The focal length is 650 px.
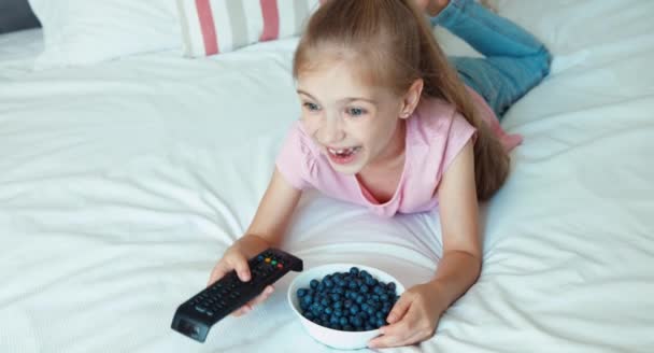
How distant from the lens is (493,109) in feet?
4.52

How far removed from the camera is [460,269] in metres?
0.86

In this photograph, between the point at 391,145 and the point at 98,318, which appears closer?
the point at 98,318

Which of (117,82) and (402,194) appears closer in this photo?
(402,194)

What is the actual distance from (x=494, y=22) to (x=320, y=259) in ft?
2.54

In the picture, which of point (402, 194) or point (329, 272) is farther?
point (402, 194)

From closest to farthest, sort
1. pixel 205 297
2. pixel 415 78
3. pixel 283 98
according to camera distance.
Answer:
1. pixel 205 297
2. pixel 415 78
3. pixel 283 98

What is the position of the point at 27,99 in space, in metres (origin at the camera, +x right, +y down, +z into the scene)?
(-0.61, -0.16, 1.32)

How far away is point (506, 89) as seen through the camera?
1.42m

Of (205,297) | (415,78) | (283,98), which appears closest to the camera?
(205,297)

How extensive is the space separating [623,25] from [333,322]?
1.04m

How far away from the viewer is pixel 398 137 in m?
1.01

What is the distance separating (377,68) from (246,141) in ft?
1.39

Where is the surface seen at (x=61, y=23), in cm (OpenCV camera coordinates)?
(-62, -36, 151)

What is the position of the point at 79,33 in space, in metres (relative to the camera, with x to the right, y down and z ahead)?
(-0.57, -0.33, 1.48)

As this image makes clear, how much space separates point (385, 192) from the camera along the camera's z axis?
3.45 feet

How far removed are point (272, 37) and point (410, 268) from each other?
2.78 ft

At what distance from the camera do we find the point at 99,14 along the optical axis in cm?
151

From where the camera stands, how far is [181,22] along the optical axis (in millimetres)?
1496

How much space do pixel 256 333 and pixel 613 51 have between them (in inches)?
39.4

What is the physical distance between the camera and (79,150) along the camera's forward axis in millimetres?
1152

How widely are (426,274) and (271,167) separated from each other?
37 cm

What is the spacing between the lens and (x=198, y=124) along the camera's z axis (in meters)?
1.25
